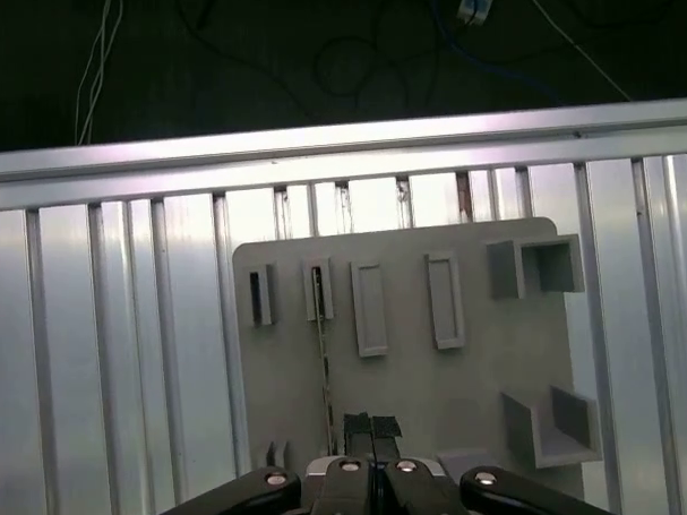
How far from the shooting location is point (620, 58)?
1.174 m

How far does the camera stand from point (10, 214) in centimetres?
28.3

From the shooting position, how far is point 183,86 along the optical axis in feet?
3.618

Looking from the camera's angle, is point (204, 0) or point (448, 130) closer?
point (448, 130)

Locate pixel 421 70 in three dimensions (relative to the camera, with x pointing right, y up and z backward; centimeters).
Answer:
(19.7, 47.1, -113.3)

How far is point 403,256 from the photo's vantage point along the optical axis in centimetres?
28.3

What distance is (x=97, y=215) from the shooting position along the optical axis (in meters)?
0.290

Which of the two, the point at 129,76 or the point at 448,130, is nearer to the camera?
the point at 448,130

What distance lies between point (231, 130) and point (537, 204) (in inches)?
37.20

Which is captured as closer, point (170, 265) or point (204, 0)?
point (170, 265)

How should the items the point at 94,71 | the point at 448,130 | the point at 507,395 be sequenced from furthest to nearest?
the point at 94,71 > the point at 448,130 > the point at 507,395

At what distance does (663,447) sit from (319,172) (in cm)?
29.1

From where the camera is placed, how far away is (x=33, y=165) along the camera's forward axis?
283mm

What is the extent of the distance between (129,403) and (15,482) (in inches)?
3.39

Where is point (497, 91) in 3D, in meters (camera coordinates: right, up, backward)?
(0.393, 0.425, -1.146)

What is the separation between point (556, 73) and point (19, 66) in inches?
53.50

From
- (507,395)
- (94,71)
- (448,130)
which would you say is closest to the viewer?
(507,395)

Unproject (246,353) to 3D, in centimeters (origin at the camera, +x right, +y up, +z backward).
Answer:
(-6.1, -6.0, -27.8)

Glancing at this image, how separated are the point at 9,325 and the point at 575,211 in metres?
0.375

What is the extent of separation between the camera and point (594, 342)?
29.5 centimetres

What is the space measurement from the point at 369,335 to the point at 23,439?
0.750 ft

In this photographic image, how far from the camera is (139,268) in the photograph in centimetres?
28.6

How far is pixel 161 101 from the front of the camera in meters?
1.100
